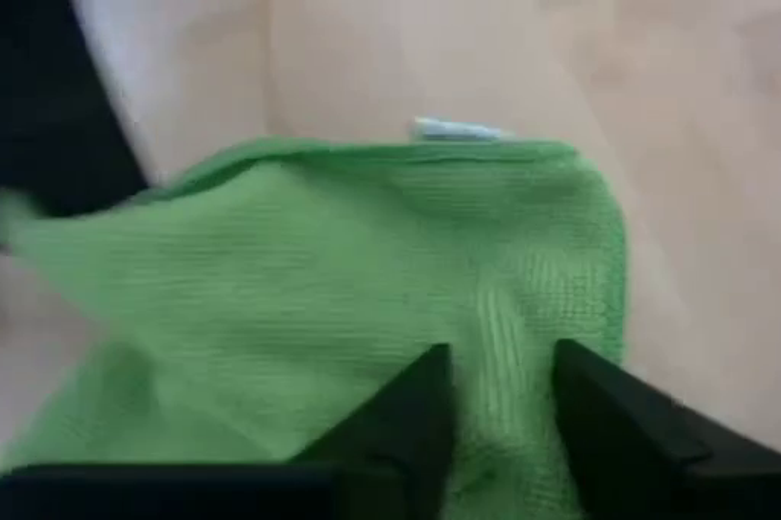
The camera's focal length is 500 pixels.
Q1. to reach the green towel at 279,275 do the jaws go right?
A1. no

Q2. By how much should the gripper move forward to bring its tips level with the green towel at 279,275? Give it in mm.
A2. about 7 millimeters

